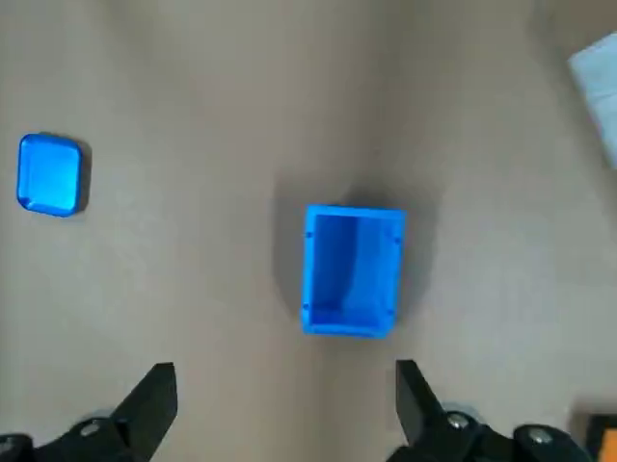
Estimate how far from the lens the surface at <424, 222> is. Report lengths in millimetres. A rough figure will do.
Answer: 506
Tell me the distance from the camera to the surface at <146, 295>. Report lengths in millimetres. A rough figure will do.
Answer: 550
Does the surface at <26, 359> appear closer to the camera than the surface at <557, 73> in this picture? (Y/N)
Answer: N
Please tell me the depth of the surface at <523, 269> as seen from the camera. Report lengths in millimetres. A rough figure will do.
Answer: 507
